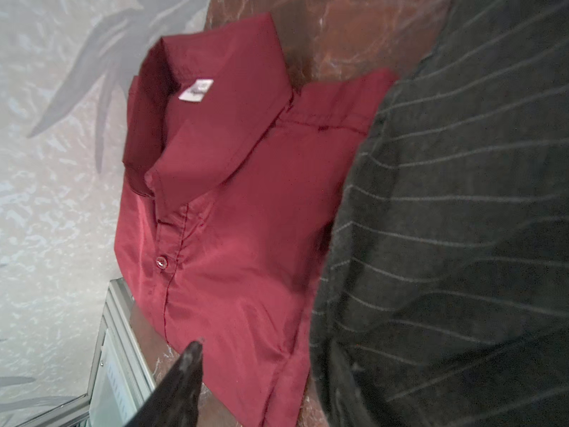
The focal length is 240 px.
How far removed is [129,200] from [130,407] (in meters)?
0.282

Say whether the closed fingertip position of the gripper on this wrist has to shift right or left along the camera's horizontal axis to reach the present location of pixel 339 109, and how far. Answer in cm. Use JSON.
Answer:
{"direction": "right", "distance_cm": 3.5}

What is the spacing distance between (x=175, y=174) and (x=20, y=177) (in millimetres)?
224

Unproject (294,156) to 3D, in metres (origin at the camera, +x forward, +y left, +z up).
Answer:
(0.123, -0.004, 0.027)

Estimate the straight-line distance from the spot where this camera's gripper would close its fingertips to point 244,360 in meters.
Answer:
0.083

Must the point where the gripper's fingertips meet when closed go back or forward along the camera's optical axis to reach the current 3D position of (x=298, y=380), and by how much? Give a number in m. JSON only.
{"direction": "forward", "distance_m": 0.055}

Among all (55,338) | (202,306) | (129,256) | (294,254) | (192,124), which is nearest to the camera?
(294,254)

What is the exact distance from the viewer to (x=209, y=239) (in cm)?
16.8

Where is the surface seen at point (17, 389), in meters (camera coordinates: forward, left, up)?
(0.352, 0.445, -0.275)

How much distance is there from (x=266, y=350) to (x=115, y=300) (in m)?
0.341

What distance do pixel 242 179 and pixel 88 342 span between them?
19.22 inches

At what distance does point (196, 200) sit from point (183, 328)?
4.10 inches

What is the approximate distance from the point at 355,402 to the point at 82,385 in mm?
638

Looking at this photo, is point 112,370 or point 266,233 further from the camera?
point 112,370

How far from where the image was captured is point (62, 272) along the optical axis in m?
0.316

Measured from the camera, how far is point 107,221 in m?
0.326

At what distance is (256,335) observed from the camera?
0.503 ft

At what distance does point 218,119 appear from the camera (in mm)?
149

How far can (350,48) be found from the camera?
14.3 centimetres

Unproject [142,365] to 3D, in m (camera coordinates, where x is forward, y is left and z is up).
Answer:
(0.306, 0.195, -0.194)

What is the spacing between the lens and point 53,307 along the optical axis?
0.330 metres

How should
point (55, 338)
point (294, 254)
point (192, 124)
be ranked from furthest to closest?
point (55, 338), point (192, 124), point (294, 254)

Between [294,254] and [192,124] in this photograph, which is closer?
[294,254]

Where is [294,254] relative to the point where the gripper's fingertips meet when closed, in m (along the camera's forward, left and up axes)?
(0.022, -0.015, 0.033)

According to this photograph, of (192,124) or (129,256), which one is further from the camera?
(129,256)

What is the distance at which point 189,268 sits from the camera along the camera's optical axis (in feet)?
0.613

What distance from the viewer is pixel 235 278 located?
158mm
